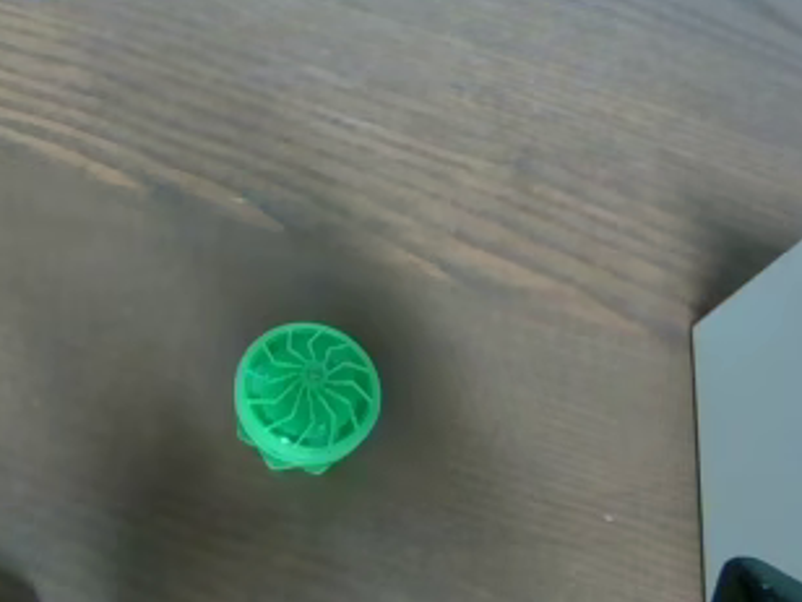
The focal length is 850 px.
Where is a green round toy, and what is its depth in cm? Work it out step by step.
Location: (311, 387)
Opposite edges: (307, 324), (307, 470)
Apparent span = 470 - 324 = 146 px
Real span ≈ 5.2 cm
Depth = focal length · real span / apparent span = 850 · 5.2 / 146 = 30.3 cm
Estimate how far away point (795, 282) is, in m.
0.294
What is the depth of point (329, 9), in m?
0.421
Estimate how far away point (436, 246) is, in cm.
36.3
